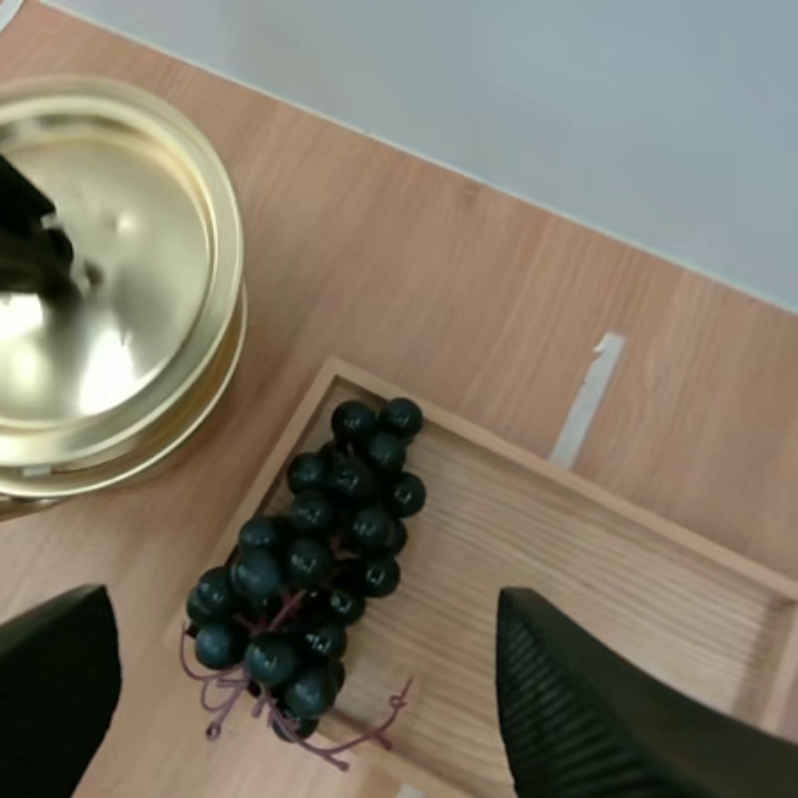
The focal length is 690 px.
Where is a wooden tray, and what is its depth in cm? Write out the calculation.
Location: (694, 613)
Endpoints: (421, 788), (574, 476)
Span in pixels = √((574 - 421)² + (788 - 476)²) = 347 px
True span ≈ 15.9 cm
Distance from the camera = focal length × true span / span in pixels = 690 × 15.9 / 347 = 31.6 cm
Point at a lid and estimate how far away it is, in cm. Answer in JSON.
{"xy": [13, 380], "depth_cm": 29.7}
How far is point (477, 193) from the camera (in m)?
0.409
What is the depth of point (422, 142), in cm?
40.7
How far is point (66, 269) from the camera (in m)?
0.287
